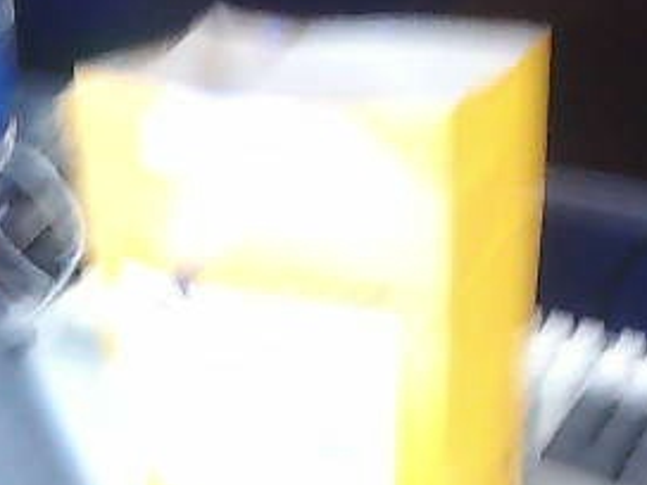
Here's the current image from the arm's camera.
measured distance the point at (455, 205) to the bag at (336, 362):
74 millimeters
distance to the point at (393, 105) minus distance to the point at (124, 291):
-83 millimeters
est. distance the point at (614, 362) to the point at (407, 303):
321 millimeters
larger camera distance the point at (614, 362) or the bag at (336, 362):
The point at (614, 362)
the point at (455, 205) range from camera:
355 millimeters
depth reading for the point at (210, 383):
414 millimeters
